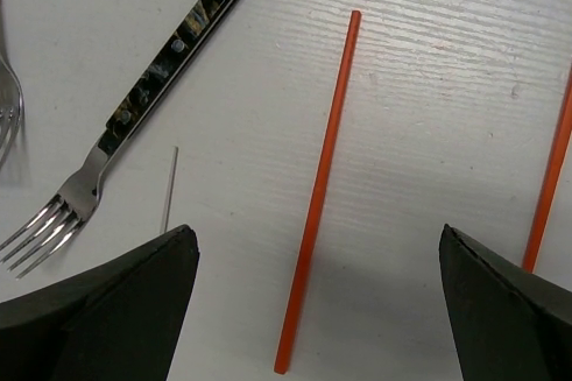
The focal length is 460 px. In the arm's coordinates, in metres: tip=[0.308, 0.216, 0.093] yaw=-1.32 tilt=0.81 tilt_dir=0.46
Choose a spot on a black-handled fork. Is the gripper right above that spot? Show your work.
Black-handled fork: at (73, 204)
Spot straight below the gripper: (357, 205)
Gap right in the image: about -0.162 m
Gap up in the image: about -0.006 m
Image right, in the arm's axes = (cos(yaw), sin(yaw)) = (cos(-1.32), sin(-1.32)) = (0.248, -0.969)
Image up, in the arm's axes = (-sin(yaw), cos(yaw)) = (0.969, 0.248)
Move = gap right * image right + gap up * image up = -0.162 * (0.248, -0.969) + (-0.006) * (0.969, 0.248) = (-0.046, 0.155) m
Target = tip + move = (0.308, 0.216) + (-0.046, 0.155) = (0.262, 0.371) m
Distance to move = sqrt((-0.046)^2 + 0.155^2) = 0.162 m
Lined up (within 0.02 m)? 0.162 >= 0.02, so no
